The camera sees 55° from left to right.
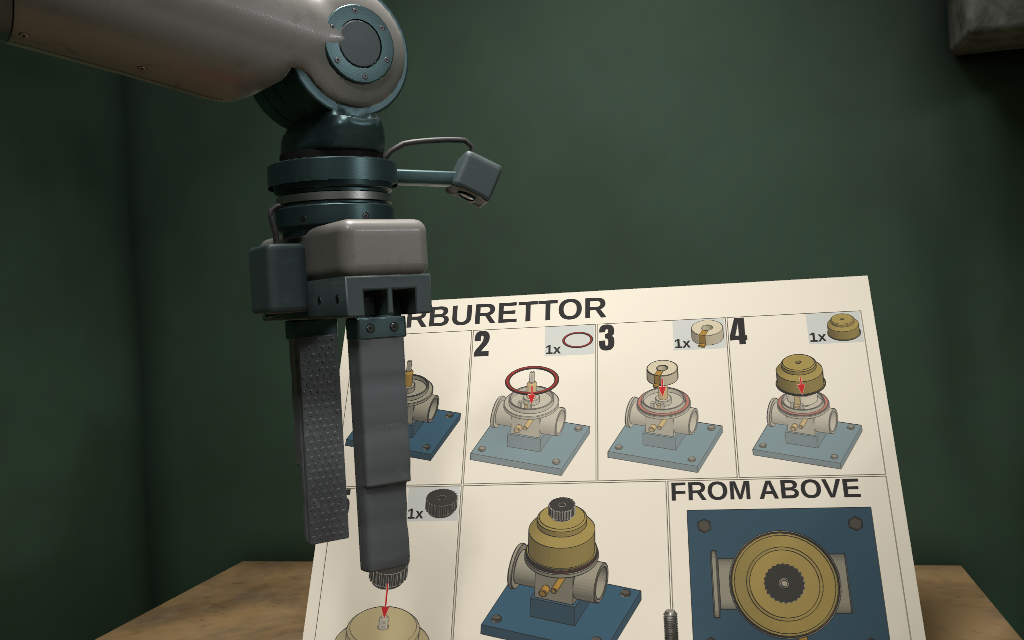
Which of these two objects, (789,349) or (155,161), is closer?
(789,349)

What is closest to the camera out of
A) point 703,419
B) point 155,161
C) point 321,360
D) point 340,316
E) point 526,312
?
point 340,316

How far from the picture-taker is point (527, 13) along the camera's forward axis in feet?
3.186

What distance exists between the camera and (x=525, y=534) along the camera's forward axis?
2.313ft

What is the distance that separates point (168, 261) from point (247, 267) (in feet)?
0.310

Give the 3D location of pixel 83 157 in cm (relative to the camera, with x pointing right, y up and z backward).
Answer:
(-43.8, 16.6, -100.1)

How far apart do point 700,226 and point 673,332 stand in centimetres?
20.8

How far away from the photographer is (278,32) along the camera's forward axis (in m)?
0.478

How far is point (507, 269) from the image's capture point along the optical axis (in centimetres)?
98.1

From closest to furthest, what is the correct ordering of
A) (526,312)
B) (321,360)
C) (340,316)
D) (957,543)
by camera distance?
1. (340,316)
2. (321,360)
3. (526,312)
4. (957,543)

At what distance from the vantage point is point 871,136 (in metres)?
0.901

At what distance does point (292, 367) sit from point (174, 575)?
0.614m

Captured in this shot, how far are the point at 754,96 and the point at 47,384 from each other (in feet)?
2.376

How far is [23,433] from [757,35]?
2.542 feet

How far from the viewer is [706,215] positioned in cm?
93.6

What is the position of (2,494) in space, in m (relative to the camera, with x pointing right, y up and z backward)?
(-0.452, -0.155, -0.869)

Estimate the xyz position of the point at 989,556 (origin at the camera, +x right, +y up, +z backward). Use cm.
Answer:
(43.2, -21.4, -88.6)

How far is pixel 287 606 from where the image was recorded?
87.5 cm

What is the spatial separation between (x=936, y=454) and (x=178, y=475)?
2.538 ft

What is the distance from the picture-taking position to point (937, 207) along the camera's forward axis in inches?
35.01

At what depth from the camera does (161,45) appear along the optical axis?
45.6 cm

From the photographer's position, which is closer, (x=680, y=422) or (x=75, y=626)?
(x=680, y=422)

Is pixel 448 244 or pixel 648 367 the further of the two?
pixel 448 244
